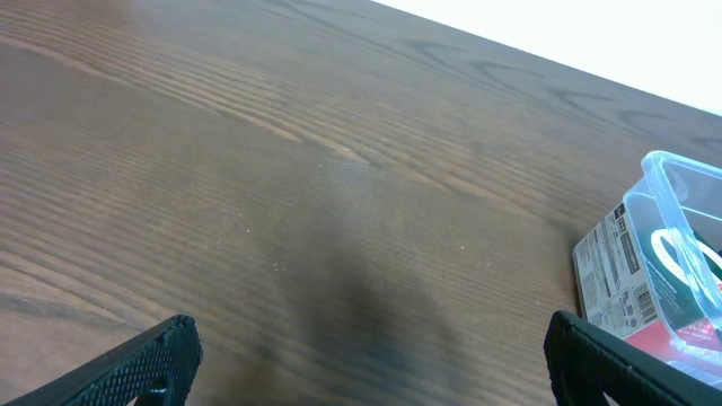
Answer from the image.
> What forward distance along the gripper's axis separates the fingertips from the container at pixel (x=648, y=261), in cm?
10
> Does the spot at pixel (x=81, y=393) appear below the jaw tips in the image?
yes
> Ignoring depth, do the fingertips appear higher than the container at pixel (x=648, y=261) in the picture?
no
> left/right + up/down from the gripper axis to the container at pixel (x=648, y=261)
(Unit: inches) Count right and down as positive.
[7, 2]
